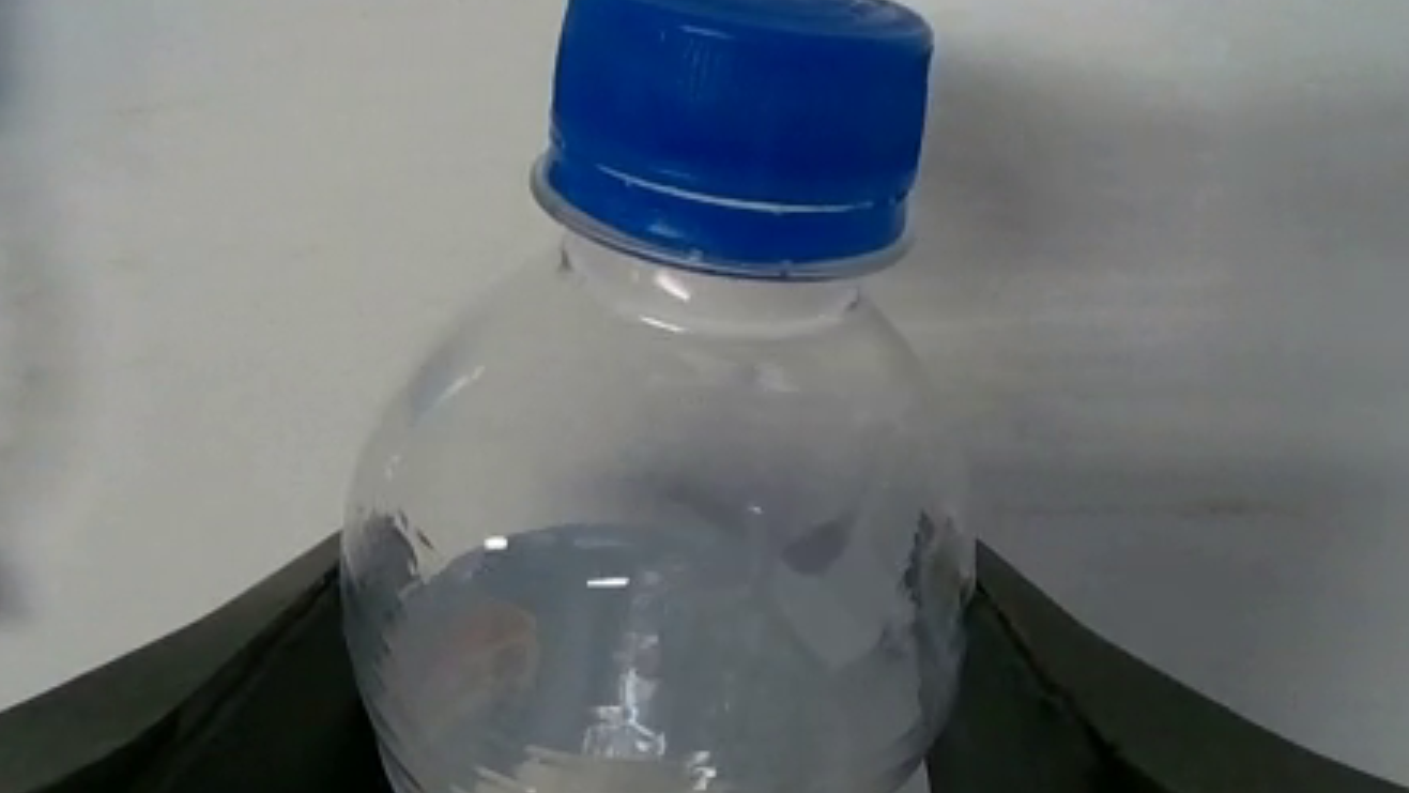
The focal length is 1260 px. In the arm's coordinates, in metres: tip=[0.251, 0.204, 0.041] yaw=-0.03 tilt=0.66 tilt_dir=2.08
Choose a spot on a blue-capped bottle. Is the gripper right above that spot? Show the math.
Blue-capped bottle: pixel (669, 585)
Where the gripper would land: (663, 550)
Offset right in the image ≈ 0.017 m
Offset up in the image ≈ 0.018 m, ignoring height (the point only appears below the landing spot because of the viewpoint)
Image right, in the arm's axes = (cos(yaw), sin(yaw)) = (cos(-0.03), sin(-0.03)) = (1.000, -0.030)
Image up, in the arm's axes = (-sin(yaw), cos(yaw)) = (0.030, 1.000)
Move = offset right * image right + offset up * image up = 0.017 * (1.000, -0.030) + 0.018 * (0.030, 1.000) = (0.018, 0.017) m
Goal = tip + move = (0.251, 0.204) + (0.018, 0.017) = (0.269, 0.221) m
Length of the move = sqrt(0.018^2 + 0.017^2) = 0.025 m
Lined up (within 0.02 m)? 0.025 >= 0.02, so no
